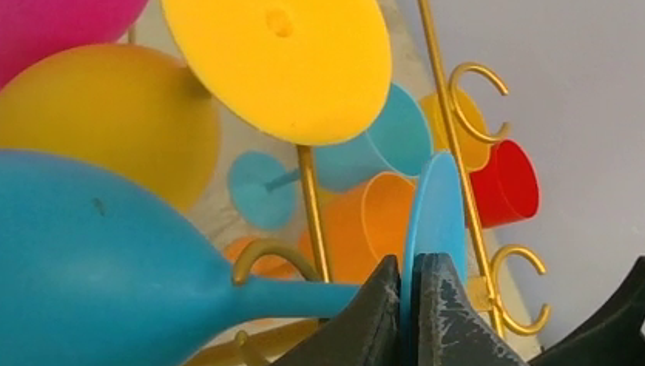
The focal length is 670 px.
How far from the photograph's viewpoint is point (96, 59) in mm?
246

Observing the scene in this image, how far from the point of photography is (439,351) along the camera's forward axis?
3.51 inches

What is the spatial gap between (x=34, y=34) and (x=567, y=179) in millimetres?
739

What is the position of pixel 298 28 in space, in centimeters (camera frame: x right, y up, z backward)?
(-0.6, 4.4, -19.4)

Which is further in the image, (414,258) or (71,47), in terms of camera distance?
(71,47)

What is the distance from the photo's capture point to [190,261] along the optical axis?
175mm

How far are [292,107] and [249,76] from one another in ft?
0.05

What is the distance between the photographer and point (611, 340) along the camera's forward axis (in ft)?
1.32

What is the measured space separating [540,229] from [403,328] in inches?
33.77

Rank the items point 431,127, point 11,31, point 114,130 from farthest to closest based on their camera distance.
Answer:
point 431,127 → point 11,31 → point 114,130

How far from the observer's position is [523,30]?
2.798 feet

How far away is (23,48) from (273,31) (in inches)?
4.98

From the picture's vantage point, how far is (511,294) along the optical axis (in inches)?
35.25

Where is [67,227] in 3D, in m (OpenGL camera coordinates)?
(-0.058, -0.010, -0.170)

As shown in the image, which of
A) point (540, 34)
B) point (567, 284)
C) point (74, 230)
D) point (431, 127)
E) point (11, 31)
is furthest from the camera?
point (567, 284)

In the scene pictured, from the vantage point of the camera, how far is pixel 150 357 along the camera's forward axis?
0.554 ft

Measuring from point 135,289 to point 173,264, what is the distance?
10 millimetres

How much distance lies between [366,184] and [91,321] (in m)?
0.33

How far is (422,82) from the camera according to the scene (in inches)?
34.70

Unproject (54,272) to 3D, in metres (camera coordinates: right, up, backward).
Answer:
(-0.059, -0.020, -0.165)

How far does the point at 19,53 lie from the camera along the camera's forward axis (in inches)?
10.65

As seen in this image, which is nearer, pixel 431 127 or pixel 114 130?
pixel 114 130
